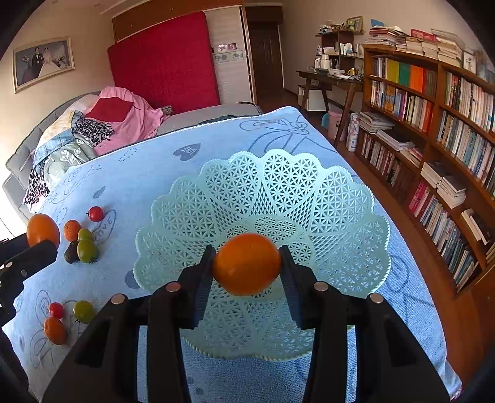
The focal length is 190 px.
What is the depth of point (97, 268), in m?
0.196
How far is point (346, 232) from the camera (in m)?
0.165
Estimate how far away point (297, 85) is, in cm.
354.2
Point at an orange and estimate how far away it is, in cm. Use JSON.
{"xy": [248, 262], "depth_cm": 9.9}
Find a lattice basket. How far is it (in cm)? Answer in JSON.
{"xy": [310, 207], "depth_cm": 20.8}
